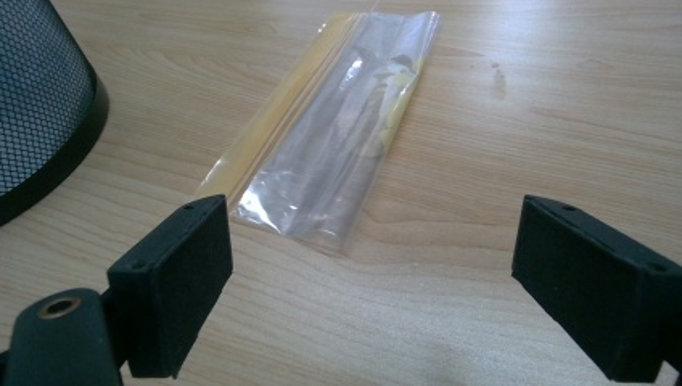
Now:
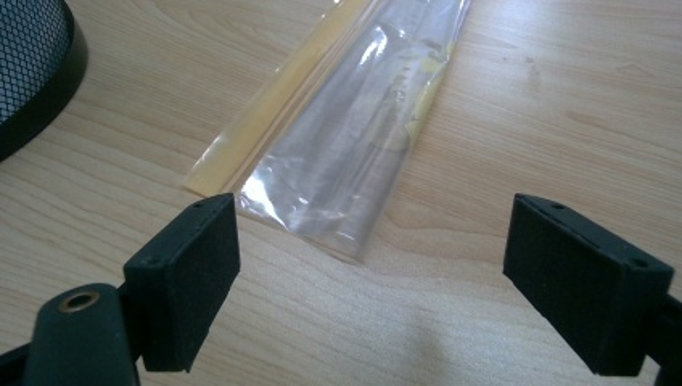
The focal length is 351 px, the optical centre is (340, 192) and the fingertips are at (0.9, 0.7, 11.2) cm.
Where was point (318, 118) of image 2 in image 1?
[304, 136]
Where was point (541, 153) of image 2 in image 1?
[506, 147]
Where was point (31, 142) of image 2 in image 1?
[66, 180]
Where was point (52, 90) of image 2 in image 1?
[81, 136]
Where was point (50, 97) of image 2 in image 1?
[80, 142]
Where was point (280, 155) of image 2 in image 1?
[272, 170]
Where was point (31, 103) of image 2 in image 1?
[65, 148]
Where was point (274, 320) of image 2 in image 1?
[270, 309]
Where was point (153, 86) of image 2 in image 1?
[163, 123]
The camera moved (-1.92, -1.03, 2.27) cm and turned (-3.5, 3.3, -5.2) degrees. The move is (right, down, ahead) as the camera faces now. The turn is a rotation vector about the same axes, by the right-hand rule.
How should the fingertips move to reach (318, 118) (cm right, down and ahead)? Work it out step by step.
Same point in image 1: (304, 136)
Lens distortion: small
With the camera's turn undone = (304, 136) rotated by (3.5, -3.3, 5.2) degrees = (289, 109)
Parallax in x = 289 - 318 = -29 px
Pixels from centre = 289 - 340 = -51 px
Depth = (focal length * move right - pixels from centre * move ahead) / parallax = (351 * (-1.92) - (-51) * 2.27) / (-29) = (-673.92 - (-115.77)) / (-29) = -558.15 / (-29) = 19.2 cm
Right of the camera = (x - centre x) * depth / focal length = (318 - 340) * 19.2 / 351 = -1.2 cm
Down from the camera = (y - centre y) * depth / focal length = (118 - 192) * 19.2 / 351 = -4.0 cm
From the fingertips = (right, down, depth) - fingertips = (-1.2, -4.0, 19.2) - (0.9, 0.7, 11.2) = (-2.1, -4.7, 8.0) cm
Between the fingers? no
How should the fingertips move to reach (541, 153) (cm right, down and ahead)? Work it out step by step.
Same point in image 1: (506, 147)
Lens distortion: small
With the camera's turn undone = (506, 147) rotated by (3.5, -3.3, 5.2) degrees = (487, 141)
Parallax in x = 487 - 541 = -54 px
Pixels from centre = 487 - 340 = 147 px
Depth = (focal length * move right - pixels from centre * move ahead) / parallax = (351 * (-1.92) - 147 * 2.27) / (-54) = (-673.92 - 333.69) / (-54) = -1007.61 / (-54) = 18.7 cm
Right of the camera = (x - centre x) * depth / focal length = (541 - 340) * 18.7 / 351 = 10.7 cm
Down from the camera = (y - centre y) * depth / focal length = (153 - 192) * 18.7 / 351 = -2.1 cm
From the fingertips = (right, down, depth) - fingertips = (10.7, -2.1, 18.7) - (0.9, 0.7, 11.2) = (9.8, -2.8, 7.5) cm
Between the fingers? no
